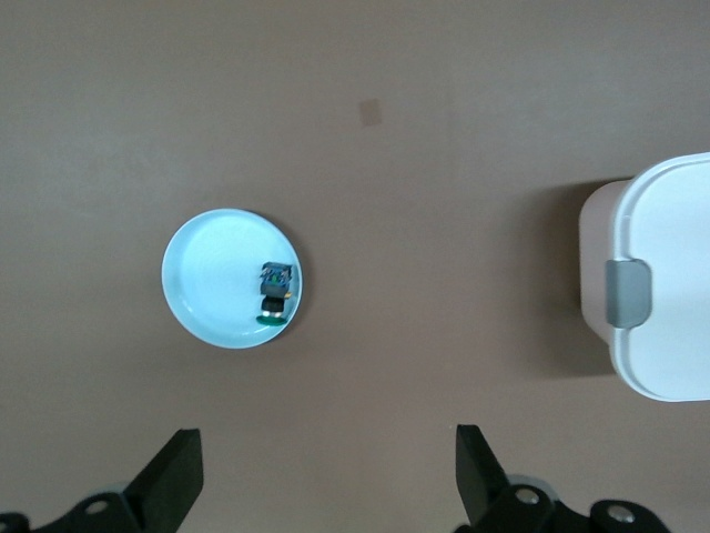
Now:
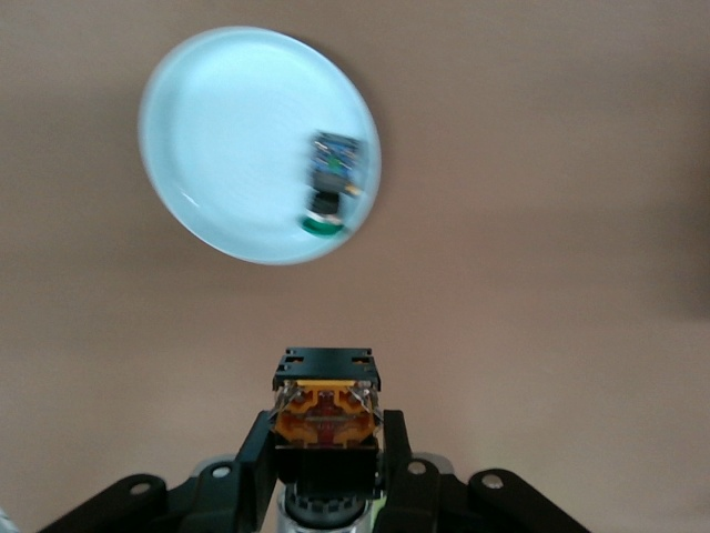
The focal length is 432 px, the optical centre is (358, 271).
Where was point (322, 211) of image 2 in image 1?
[269, 309]
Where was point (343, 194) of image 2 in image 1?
[285, 300]
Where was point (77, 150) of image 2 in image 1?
[121, 280]
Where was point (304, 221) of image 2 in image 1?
[258, 317]
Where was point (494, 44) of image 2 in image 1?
[363, 209]
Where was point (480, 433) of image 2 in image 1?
[410, 491]
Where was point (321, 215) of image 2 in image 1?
[268, 312]
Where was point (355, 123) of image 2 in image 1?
[289, 256]
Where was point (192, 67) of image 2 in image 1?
[193, 229]
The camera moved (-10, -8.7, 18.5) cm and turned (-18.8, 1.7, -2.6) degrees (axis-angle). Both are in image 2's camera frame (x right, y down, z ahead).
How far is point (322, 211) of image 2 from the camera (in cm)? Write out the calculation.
Match in image 1: (269, 309)
Lens distortion: small
Without the rotation = (269, 309) rotated by (18.8, -1.7, 2.6) degrees = (254, 160)
Shift in x = 254 - 322 = -68 px
Pixels from centre = 254 - 358 = -104 px
Depth = (focal length * move right - pixels from centre * move ahead) / shift = (432 * (-10) - (-104) * 18.5) / (-68) = (-4320 - (-1924)) / (-68) = -2396 / (-68) = 35.2 cm
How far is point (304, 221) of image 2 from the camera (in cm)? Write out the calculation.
Match in image 1: (258, 317)
Lens distortion: small
Without the rotation = (258, 317) rotated by (18.8, -1.7, 2.6) degrees = (243, 168)
Shift in x = 243 - 304 = -61 px
Pixels from centre = 243 - 358 = -115 px
Depth = (focal length * move right - pixels from centre * move ahead) / shift = (432 * (-10) - (-115) * 18.5) / (-61) = (-4320 - (-2127.5)) / (-61) = -2192.5 / (-61) = 35.9 cm
